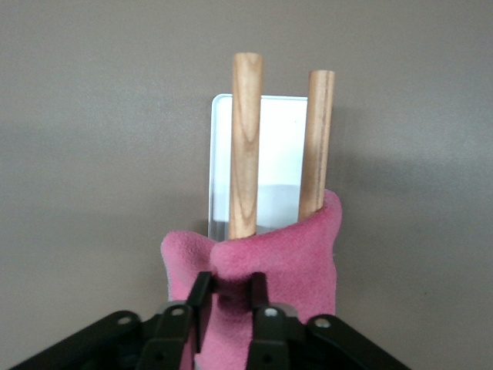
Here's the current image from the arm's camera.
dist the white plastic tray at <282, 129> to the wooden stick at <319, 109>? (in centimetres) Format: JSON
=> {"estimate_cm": 10.0}
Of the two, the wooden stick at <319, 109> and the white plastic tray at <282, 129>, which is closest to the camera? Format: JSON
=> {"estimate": "wooden stick"}
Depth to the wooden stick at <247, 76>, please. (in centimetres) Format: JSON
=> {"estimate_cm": 14.0}
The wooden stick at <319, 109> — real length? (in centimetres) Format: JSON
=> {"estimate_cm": 8.5}
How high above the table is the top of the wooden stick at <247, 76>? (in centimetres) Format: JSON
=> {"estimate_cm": 13.8}
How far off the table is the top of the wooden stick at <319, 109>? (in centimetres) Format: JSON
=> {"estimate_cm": 10.6}
